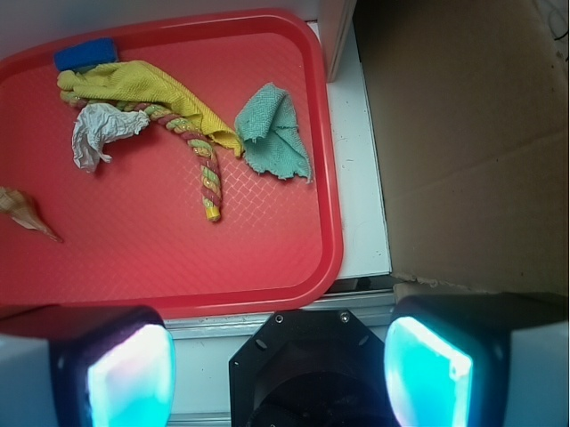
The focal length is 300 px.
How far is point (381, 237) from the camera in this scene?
1.041ft

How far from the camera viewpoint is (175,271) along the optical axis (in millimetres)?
312

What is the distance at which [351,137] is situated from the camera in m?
0.323

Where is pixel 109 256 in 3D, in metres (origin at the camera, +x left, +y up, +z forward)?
(0.175, -0.042, 0.313)

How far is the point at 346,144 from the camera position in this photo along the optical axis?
1.059ft

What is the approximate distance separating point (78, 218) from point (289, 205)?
0.768ft

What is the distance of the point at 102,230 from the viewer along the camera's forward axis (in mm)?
315

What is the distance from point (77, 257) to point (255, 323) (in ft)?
0.684

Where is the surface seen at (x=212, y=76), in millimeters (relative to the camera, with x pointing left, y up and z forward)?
(65, 157, 323)

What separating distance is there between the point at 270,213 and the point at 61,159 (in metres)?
0.247

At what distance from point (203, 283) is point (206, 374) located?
0.332 ft

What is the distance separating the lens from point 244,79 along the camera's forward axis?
322mm

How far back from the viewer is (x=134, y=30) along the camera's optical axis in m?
0.311

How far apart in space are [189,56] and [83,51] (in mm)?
121

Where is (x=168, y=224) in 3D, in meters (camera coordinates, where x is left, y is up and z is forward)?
(0.110, -0.007, 0.316)

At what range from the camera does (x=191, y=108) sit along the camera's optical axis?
1.010ft

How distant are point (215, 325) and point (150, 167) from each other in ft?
0.610

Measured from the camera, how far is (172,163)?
32.1 cm
